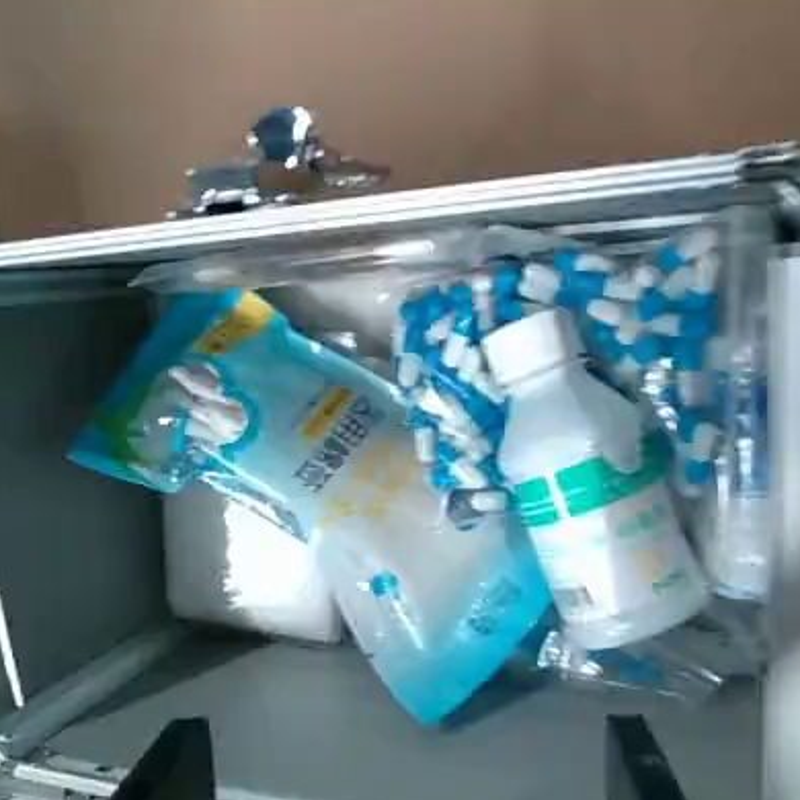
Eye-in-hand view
Operator: Say someone nudges the open case near <46, 511> straight away from the middle of the picture. Would it slide left or right?
Robot: Left.
Operator: Turning the photo upside down by spinning it 180 degrees, on which side would the open case near <46, 511> appear, left or right?
Robot: Right.
